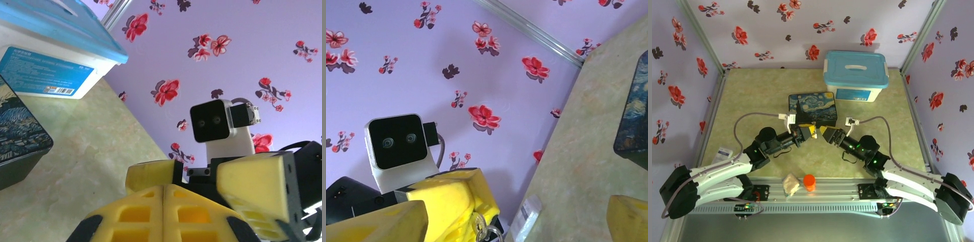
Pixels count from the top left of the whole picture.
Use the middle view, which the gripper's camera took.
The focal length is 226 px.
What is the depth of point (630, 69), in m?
0.521
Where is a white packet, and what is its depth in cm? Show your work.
Position in the image: (525, 219)
Opposite edges: (513, 240), (537, 197)
Size in the image = sqrt((537 - 513)^2 + (240 - 197)^2) = 49 px
Actual size: about 12.3 cm
Depth = focal length * actual size / size in the image = 226 * 12.3 / 49 = 56.7 cm
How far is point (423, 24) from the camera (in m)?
0.768
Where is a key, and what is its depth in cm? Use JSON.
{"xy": [477, 223], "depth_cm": 13.5}
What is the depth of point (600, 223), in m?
0.368
